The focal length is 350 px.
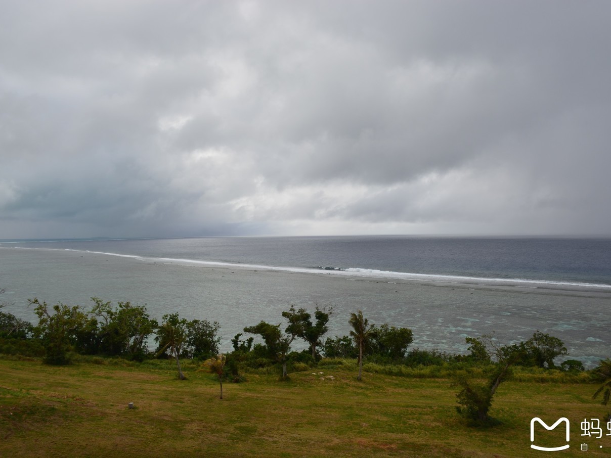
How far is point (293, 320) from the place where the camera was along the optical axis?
123ft

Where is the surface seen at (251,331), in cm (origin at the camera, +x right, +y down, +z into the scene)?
(-541, 1056, 3552)

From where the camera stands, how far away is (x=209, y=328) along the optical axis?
42385 mm

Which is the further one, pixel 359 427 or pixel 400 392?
pixel 400 392

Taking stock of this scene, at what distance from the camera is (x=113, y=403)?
21764mm

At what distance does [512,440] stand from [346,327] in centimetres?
3209

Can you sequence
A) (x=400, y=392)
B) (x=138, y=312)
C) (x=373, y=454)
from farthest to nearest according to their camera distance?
(x=138, y=312)
(x=400, y=392)
(x=373, y=454)

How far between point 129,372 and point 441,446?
25.7 metres

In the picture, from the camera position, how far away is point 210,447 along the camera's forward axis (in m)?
17.0

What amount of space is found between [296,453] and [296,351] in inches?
909

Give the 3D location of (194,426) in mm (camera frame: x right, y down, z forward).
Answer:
(-6094, 11009, 19481)

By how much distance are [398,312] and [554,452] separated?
4044 cm

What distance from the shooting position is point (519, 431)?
19841mm

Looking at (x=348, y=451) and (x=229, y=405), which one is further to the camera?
(x=229, y=405)

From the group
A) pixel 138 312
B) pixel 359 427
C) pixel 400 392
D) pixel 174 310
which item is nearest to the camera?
pixel 359 427

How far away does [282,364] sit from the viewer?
1247 inches

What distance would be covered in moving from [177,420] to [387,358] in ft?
75.4

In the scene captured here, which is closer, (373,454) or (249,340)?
(373,454)

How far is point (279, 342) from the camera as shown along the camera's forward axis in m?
33.1

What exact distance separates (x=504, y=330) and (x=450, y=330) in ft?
23.3

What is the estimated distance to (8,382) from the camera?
76.6 feet

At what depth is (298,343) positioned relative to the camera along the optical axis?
4649 cm

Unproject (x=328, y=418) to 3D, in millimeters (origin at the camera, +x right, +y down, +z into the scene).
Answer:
(1456, 11849, 21610)
